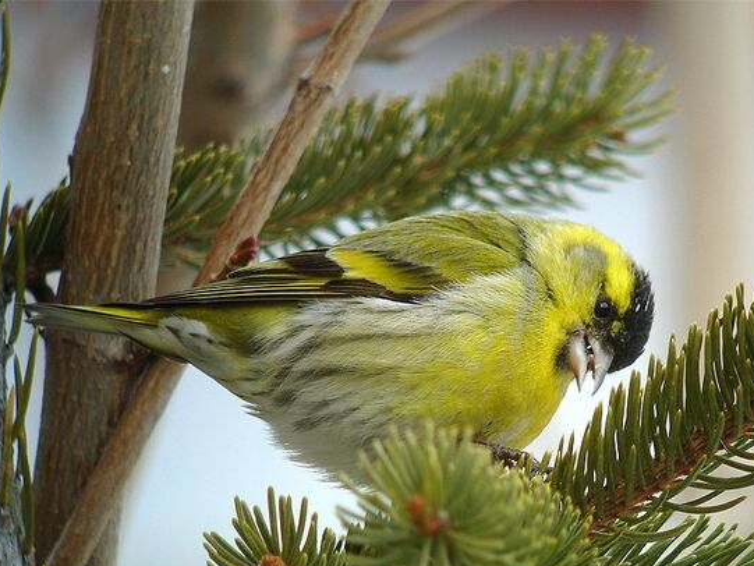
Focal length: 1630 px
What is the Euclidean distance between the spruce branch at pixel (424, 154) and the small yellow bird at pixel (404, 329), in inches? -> roughly 1.3 inches
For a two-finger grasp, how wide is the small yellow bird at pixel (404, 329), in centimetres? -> roughly 3.9 centimetres
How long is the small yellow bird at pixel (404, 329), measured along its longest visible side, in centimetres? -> roughly 11.9 centimetres
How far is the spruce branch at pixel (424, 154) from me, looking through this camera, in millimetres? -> roughly 303 millimetres
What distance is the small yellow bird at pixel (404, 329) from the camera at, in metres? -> roughly 0.310 metres
